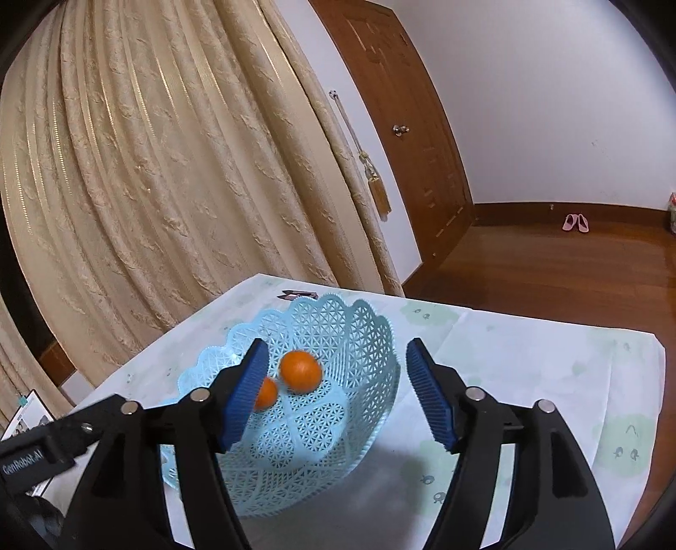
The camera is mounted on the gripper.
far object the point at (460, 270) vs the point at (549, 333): the point at (460, 270)
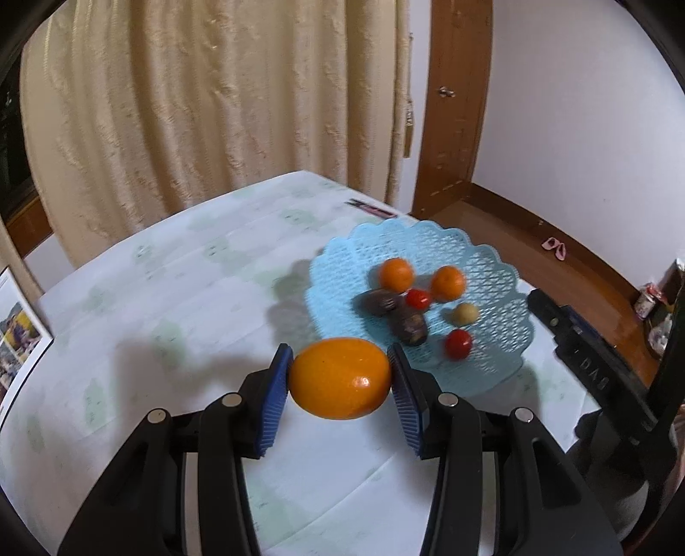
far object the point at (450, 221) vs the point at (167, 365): the point at (450, 221)
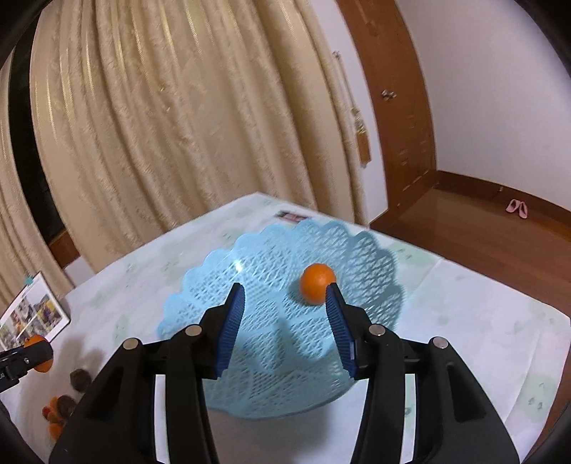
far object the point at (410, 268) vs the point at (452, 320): the point at (410, 268)
